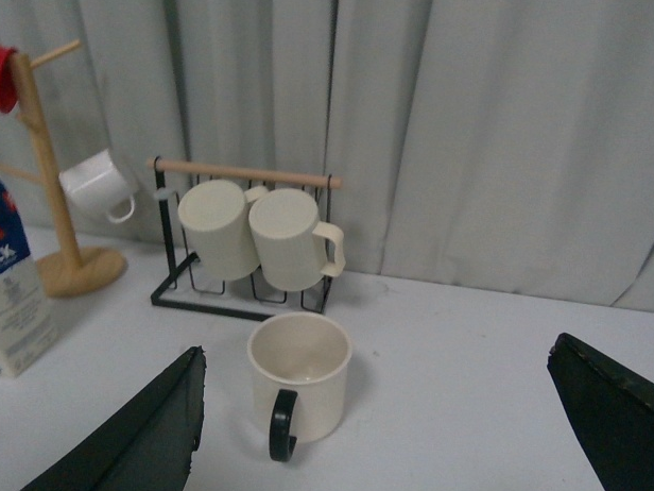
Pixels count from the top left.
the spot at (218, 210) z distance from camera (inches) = 17.7
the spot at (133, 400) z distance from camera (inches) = 3.1
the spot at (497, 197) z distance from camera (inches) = 21.0
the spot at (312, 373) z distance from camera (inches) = 17.9
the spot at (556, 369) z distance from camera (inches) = 3.8
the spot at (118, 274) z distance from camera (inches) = 24.0
